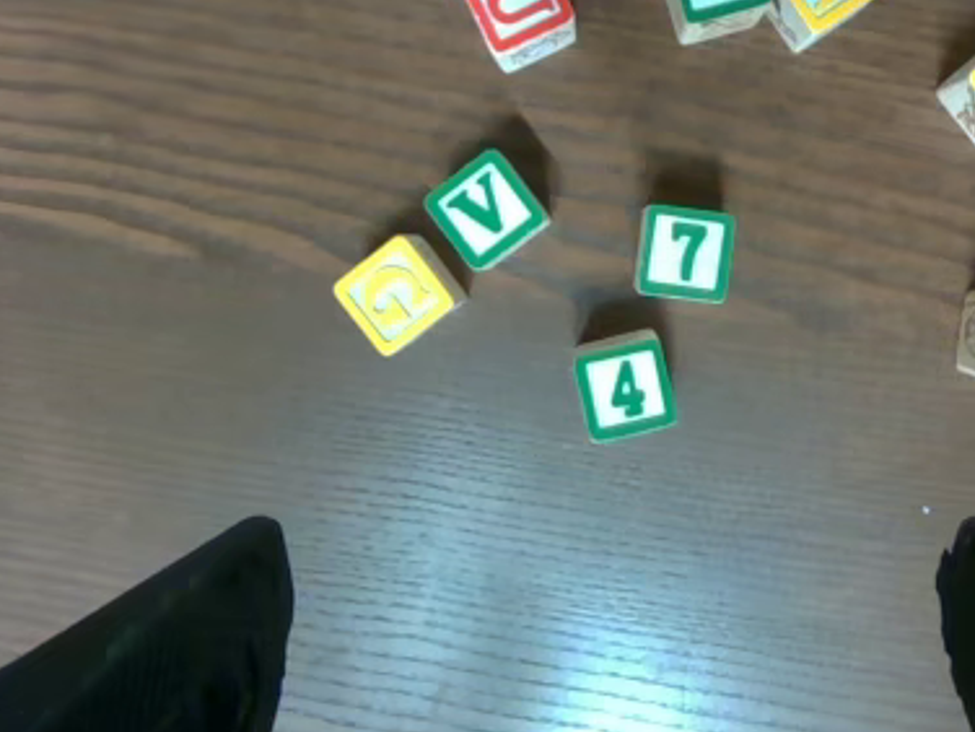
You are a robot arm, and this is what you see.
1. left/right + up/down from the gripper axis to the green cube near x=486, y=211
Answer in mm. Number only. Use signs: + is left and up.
(+41, -34)
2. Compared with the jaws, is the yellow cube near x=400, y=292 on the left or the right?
left
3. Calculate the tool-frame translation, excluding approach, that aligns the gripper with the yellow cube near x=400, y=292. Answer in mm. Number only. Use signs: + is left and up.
(+69, -58)
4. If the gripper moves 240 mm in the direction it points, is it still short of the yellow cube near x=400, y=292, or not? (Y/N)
N.
